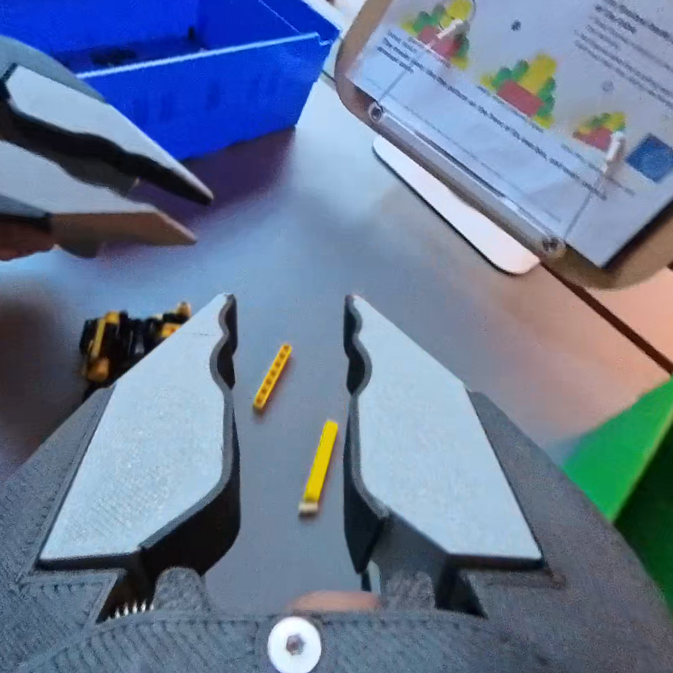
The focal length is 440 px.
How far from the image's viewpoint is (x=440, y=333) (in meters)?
0.397

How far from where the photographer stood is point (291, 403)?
1.014 feet

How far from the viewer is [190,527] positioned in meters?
0.065

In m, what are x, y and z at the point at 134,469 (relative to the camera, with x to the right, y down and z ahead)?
(-0.035, 0.023, 0.072)

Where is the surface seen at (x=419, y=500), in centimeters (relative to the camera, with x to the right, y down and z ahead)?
(1.3, 2.6, 7.2)

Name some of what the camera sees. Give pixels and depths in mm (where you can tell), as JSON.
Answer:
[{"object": "grey table", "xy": [422, 328]}, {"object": "blue bin", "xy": [118, 31], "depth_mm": 453}]

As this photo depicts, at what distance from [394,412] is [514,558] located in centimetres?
3.2

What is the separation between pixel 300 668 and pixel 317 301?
1.061 ft

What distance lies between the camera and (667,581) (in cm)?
33.7

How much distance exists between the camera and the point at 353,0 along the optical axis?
2.759 meters

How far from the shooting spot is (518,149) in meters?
0.395

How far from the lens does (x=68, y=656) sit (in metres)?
0.045

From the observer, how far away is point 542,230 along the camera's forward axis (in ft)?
1.274
